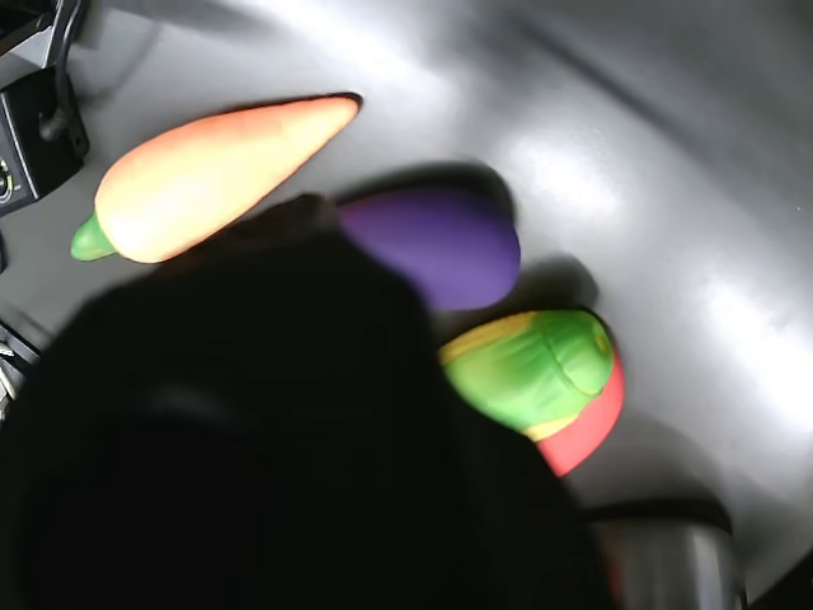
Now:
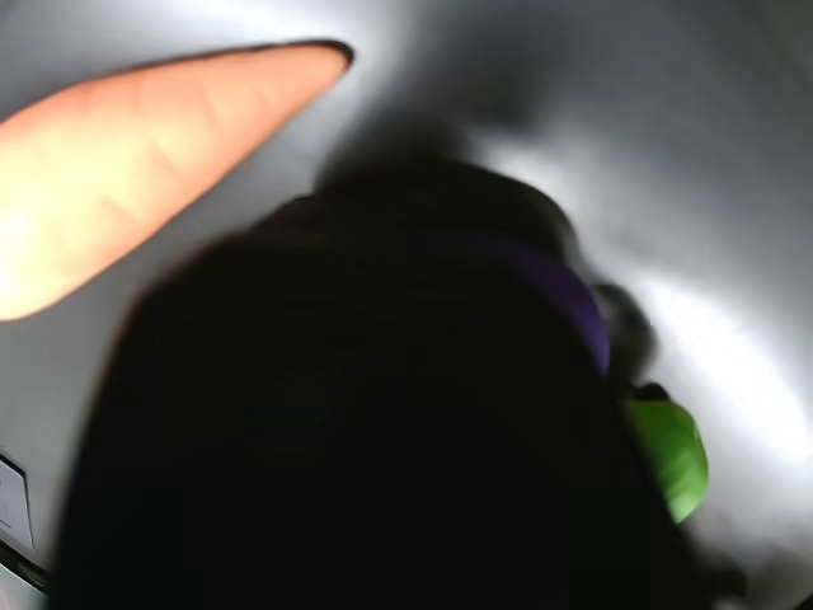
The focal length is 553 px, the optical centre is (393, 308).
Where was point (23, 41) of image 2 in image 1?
[156, 86]
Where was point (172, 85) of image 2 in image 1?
[263, 121]
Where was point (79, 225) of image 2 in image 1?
[210, 198]
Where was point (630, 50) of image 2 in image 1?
[527, 83]
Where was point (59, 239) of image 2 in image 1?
[197, 206]
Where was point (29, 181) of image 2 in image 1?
[178, 173]
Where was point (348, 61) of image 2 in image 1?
[359, 106]
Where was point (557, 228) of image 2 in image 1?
[495, 197]
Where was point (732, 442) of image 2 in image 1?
[669, 364]
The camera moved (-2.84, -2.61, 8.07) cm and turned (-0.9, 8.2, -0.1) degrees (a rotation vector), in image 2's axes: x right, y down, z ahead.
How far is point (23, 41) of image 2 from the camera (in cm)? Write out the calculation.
Match in image 1: (156, 86)
Lens distortion: too large to triangulate
Depth ≈ 10.0 cm
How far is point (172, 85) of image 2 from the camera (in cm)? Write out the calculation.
Match in image 1: (263, 121)
Lens distortion: too large to triangulate
Depth ≈ 9.3 cm
